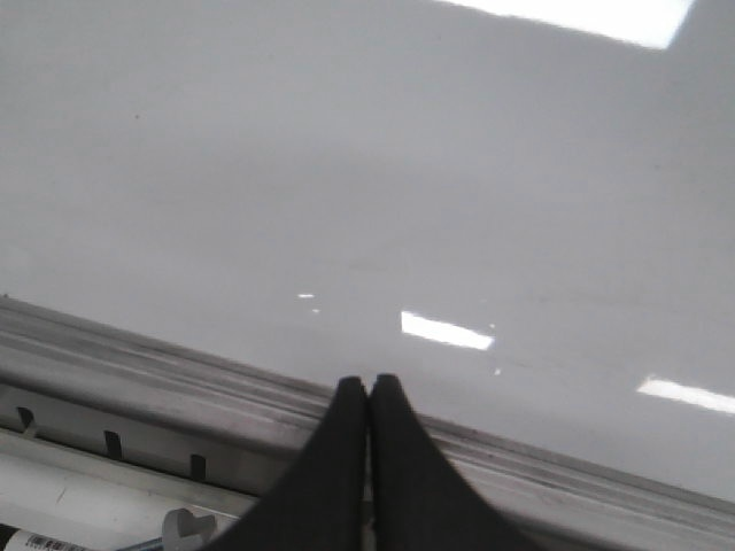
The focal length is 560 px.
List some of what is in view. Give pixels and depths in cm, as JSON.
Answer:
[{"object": "rail", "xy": [139, 357], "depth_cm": 15.1}]

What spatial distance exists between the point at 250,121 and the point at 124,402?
81 millimetres

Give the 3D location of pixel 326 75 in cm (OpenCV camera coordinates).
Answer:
(-1.2, -5.1, 15.3)

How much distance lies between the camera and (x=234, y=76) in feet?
0.500

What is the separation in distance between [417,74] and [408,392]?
87 millimetres

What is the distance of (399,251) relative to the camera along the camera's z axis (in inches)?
6.06

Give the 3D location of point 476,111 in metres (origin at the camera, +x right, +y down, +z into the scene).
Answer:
(0.028, -0.041, 0.154)

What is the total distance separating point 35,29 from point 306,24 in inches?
2.85

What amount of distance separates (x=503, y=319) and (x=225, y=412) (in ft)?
0.258

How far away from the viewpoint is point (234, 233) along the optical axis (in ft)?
0.502

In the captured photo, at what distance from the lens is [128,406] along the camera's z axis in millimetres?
149

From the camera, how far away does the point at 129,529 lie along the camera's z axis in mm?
271

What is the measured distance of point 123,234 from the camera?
152 millimetres

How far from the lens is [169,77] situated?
0.499 ft

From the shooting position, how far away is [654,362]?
0.510ft
